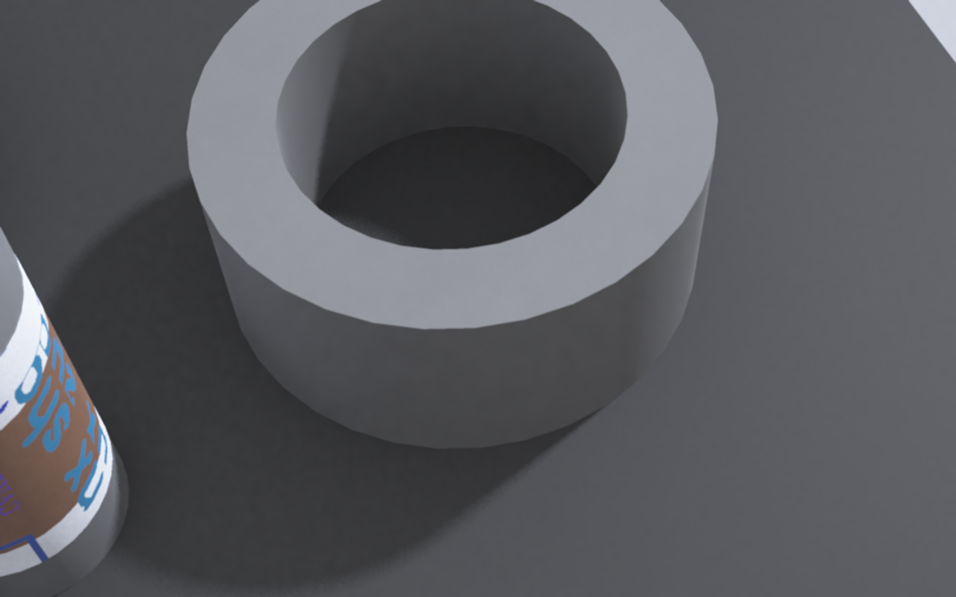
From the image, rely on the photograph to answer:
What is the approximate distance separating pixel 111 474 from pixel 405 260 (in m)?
0.08

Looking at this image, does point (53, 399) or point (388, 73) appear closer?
point (53, 399)

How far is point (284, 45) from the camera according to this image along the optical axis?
1.015 feet

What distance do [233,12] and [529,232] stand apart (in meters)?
0.11

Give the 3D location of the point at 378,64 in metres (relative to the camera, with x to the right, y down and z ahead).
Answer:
(-0.024, -0.057, 0.332)

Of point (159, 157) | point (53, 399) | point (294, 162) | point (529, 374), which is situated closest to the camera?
point (53, 399)

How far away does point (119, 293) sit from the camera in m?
0.33

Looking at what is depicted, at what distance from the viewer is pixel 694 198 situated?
0.28m

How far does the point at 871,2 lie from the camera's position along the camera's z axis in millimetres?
379

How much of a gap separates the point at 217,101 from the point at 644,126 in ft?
0.30

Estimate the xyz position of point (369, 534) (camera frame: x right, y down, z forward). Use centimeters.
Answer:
(-2.3, 5.0, 29.3)

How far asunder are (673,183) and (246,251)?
88mm

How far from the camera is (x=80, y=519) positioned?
27.6 cm

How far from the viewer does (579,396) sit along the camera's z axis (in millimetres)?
298

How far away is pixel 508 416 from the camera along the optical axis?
29.4cm

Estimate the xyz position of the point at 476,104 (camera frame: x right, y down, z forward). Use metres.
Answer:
(0.000, -0.049, 0.351)

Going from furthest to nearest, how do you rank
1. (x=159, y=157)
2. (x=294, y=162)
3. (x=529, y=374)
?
(x=159, y=157) → (x=294, y=162) → (x=529, y=374)

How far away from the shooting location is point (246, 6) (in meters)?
0.39

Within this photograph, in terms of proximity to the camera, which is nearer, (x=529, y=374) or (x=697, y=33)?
(x=529, y=374)

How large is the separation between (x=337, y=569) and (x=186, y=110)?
140 mm

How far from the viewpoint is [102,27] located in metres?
0.38

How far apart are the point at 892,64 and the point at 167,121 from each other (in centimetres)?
19.3
